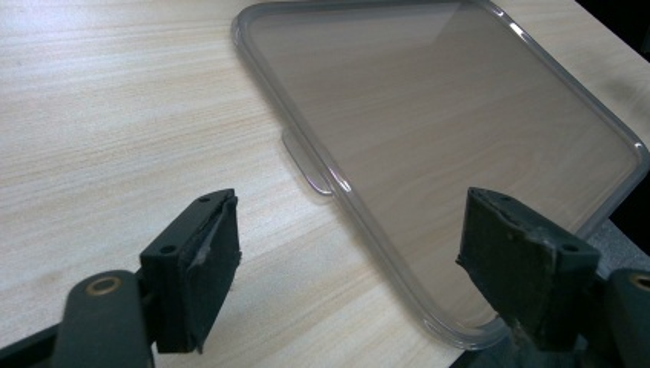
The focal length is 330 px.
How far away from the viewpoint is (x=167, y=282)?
0.07 meters

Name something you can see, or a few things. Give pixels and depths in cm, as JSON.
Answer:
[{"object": "lid", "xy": [460, 131], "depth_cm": 23.9}]

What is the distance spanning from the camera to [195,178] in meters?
0.15

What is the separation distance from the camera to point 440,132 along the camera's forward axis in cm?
23.0

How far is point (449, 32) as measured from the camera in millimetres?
314

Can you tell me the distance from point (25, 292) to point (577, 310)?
0.16 meters

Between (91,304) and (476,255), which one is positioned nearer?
(91,304)

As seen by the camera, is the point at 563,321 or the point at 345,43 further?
the point at 345,43

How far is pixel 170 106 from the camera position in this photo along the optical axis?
167mm

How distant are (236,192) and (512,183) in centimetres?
18.5

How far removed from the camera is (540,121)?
28.5cm

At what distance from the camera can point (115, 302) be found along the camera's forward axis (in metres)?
0.06

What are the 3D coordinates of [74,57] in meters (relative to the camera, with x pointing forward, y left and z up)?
(0.163, 0.124, 0.063)

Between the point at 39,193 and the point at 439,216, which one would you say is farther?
the point at 439,216

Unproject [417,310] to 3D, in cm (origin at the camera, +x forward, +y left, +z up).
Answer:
(15.5, -4.3, -5.9)

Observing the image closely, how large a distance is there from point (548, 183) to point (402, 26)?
173mm

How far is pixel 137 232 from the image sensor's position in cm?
13.2

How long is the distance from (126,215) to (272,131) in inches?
3.20
